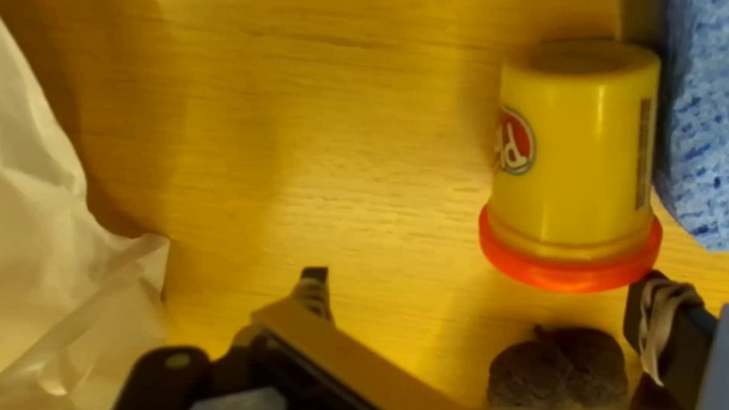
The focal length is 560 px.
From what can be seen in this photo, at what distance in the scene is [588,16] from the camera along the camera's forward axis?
0.15m

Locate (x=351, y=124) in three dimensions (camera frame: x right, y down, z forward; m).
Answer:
(-0.004, -0.027, 0.188)

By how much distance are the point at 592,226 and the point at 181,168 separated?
0.492 ft

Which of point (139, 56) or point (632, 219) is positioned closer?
point (632, 219)

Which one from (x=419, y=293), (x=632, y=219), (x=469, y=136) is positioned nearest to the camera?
(x=632, y=219)

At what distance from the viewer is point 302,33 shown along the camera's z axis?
17.1cm

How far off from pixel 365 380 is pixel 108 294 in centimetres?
15.4

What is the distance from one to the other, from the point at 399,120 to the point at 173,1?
7.9cm

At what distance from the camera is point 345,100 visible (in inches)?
7.22

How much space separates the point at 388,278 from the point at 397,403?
0.15 metres

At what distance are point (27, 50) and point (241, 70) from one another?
3.00 inches

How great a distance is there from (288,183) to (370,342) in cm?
9.5

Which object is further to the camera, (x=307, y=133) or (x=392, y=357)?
(x=392, y=357)

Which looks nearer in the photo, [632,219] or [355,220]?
[632,219]

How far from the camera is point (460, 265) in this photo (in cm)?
22.1

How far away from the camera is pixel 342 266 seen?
0.23 metres

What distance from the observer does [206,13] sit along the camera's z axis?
17.3 centimetres

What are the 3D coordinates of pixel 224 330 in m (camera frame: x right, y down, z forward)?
(-0.069, 0.062, 0.277)

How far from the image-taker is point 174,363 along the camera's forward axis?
0.330ft

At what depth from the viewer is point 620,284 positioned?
0.14m

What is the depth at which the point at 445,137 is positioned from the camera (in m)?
0.18

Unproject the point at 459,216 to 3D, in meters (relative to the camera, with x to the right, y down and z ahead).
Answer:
(0.035, 0.004, 0.206)

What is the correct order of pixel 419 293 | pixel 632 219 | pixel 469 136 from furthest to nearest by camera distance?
1. pixel 419 293
2. pixel 469 136
3. pixel 632 219
